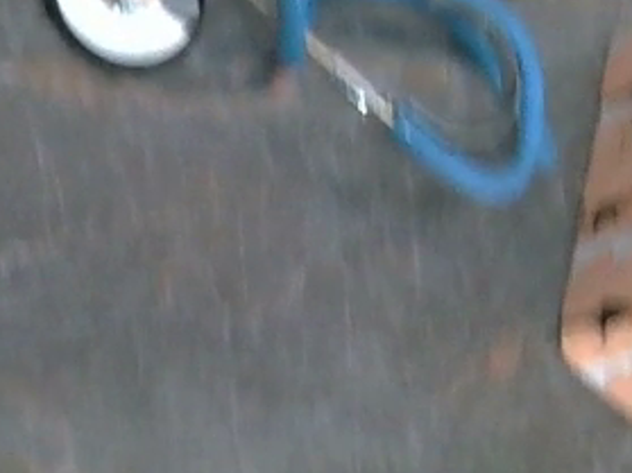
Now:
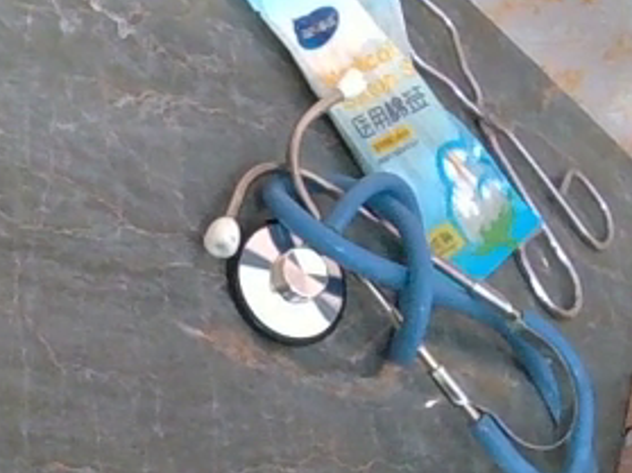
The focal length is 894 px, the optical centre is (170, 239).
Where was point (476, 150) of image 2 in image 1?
out of view
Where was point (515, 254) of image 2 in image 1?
out of view
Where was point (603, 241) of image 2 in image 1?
out of view
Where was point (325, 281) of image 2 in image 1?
out of view
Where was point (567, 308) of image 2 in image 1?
out of view
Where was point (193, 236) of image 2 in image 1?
out of view
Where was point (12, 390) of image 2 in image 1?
out of view
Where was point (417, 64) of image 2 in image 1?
out of view
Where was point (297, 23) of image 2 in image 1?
out of view
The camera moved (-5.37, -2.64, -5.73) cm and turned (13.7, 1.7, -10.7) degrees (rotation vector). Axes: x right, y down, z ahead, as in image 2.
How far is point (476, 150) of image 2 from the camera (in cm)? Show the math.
Same point in image 1: out of view, so can't triangulate
Estimated depth ≈ 40.0 cm
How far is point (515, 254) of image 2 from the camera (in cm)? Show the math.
Same point in image 1: out of view, so can't triangulate
Estimated depth ≈ 42.7 cm
